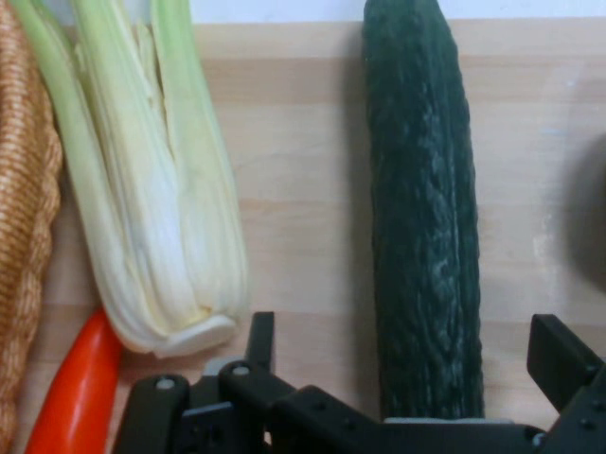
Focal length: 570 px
[request] What depth does the camera see the long dark green cucumber @ (421, 218) at in m? Answer in JSON.
[reply] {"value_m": 0.196}
[request] Find the depth of the spot at (9, 159). (Unit: m) Answer in JSON.
[reply] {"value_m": 0.179}
[request] Looking at this photo, what's the depth of the orange-red vegetable @ (77, 398) in m? Answer in JSON.
[reply] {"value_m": 0.208}
[request] Which would the camera see as farther away: the wooden cutting board @ (303, 142) or the wicker basket @ (24, 237)? Answer in JSON.
[reply] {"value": "wooden cutting board"}
